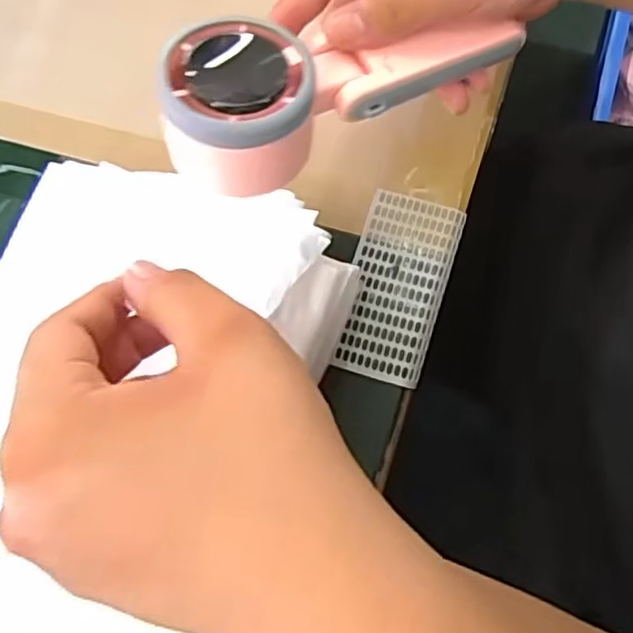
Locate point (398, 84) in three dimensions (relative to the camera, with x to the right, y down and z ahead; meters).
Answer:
(0.035, -0.099, 0.261)

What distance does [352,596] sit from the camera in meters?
0.205

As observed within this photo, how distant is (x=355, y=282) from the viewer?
356mm

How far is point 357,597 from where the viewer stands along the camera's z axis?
0.205 m

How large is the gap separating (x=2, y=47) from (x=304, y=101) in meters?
0.279

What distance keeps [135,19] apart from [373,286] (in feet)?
0.760

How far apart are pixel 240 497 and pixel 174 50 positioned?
0.510ft

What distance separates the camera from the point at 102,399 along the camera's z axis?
0.218m

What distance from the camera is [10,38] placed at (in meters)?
0.423

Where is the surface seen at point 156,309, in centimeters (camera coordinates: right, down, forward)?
(-5.1, -0.6, 24.1)

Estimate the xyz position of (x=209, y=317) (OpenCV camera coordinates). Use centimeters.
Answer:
(-3.3, -0.3, 23.6)

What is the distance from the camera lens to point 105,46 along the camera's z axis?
411mm

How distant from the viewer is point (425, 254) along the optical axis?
34.7 cm

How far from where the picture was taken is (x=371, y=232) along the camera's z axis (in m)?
0.356

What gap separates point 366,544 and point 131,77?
316 millimetres

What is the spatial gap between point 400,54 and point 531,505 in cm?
28.9

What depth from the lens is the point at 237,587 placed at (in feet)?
0.708
